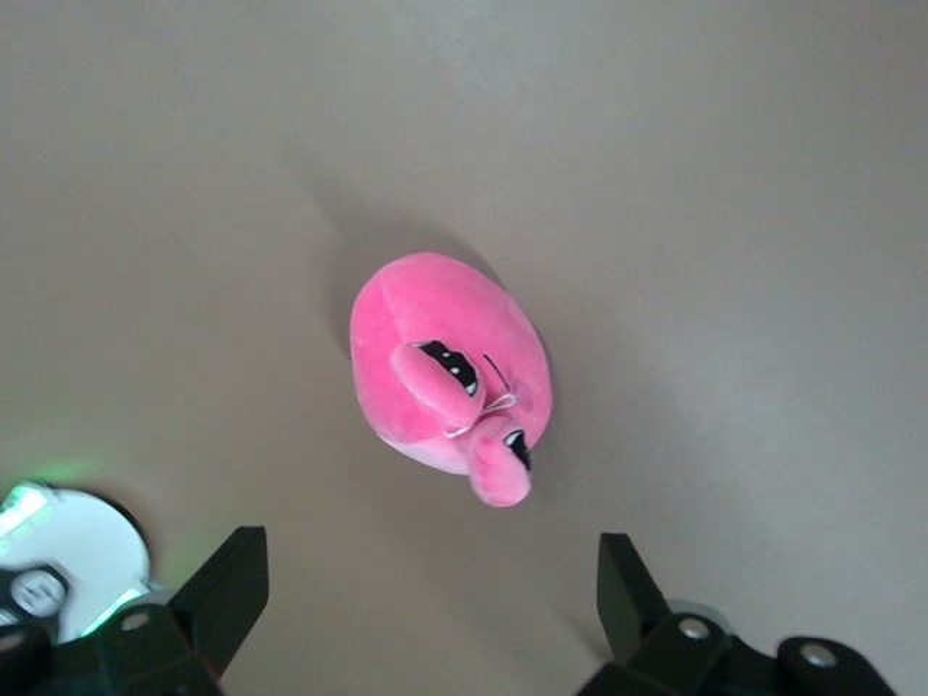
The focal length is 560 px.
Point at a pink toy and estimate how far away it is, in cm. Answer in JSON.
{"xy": [450, 366], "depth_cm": 32.5}
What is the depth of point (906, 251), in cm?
45.4
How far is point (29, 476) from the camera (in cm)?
59.1
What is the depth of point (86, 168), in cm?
48.8
